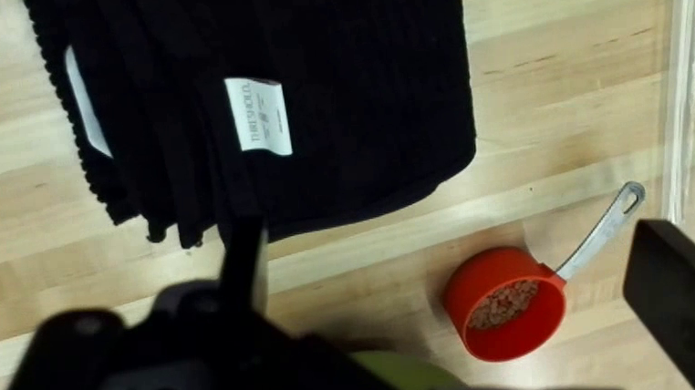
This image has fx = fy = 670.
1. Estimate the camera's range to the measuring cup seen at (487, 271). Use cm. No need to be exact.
Somewhere near 43 centimetres.
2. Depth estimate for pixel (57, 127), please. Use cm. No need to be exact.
The camera is 33 centimetres from pixel (57, 127).
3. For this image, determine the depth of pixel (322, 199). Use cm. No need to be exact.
33 centimetres from the camera.
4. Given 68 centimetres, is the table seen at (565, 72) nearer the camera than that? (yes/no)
yes
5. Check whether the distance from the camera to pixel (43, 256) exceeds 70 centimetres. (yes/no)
no
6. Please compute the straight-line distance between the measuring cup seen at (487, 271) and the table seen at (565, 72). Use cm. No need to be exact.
Roughly 13 centimetres.
